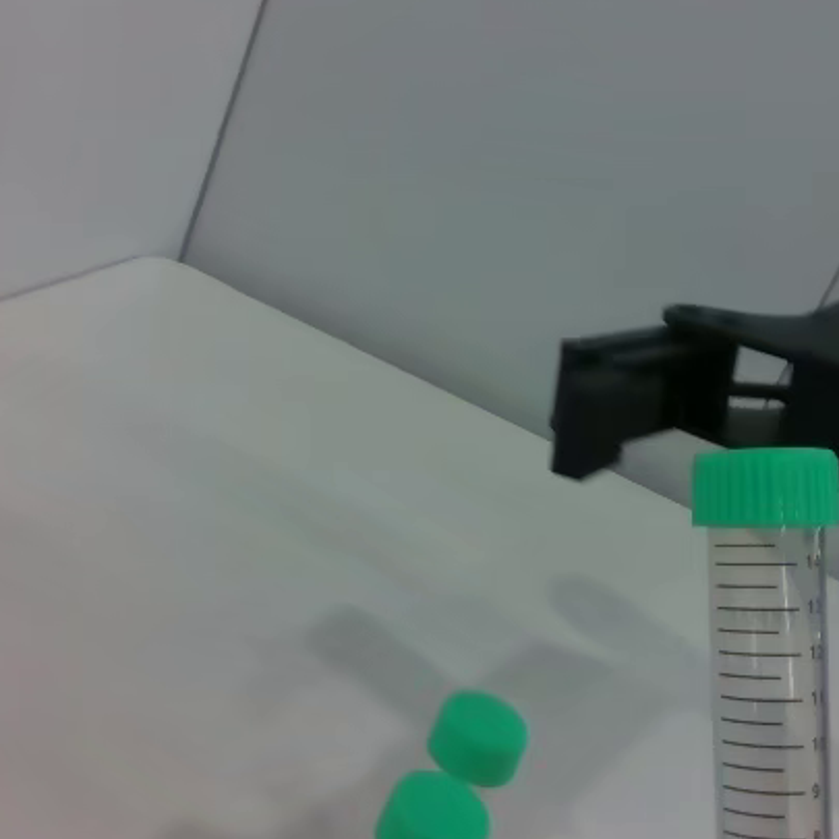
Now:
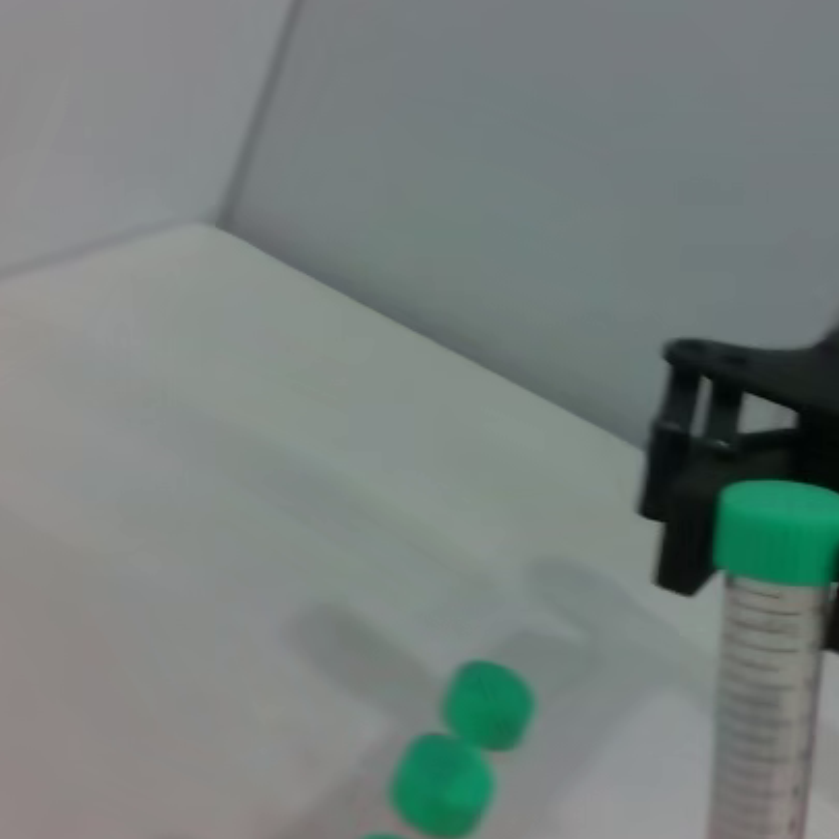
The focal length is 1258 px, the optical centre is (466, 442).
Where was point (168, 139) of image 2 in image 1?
[124, 171]
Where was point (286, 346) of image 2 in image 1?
[252, 379]
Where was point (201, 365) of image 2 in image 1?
[164, 400]
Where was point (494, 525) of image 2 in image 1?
[471, 553]
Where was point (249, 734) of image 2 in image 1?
[223, 780]
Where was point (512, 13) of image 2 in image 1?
[471, 35]
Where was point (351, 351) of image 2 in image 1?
[318, 381]
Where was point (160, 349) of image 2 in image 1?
[121, 384]
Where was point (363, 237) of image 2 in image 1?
[327, 266]
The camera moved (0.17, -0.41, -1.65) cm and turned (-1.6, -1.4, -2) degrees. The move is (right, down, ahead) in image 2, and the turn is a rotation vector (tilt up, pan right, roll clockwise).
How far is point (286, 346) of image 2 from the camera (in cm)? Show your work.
In image 1: (252, 379)
Lens distortion: small
Corrected for the turn = (252, 379) rotated by (1.6, 1.4, 2) degrees = (286, 337)
Shift in y = 337 - 346 = -9 px, too small to triangulate
Depth: about 71.2 cm
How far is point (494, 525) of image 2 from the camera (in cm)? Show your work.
In image 1: (471, 553)
Lens distortion: small
Corrected for the turn = (471, 553) rotated by (1.6, 1.4, 2) degrees = (498, 518)
Shift in y = 518 - 525 = -7 px, too small to triangulate
Depth: about 63.0 cm
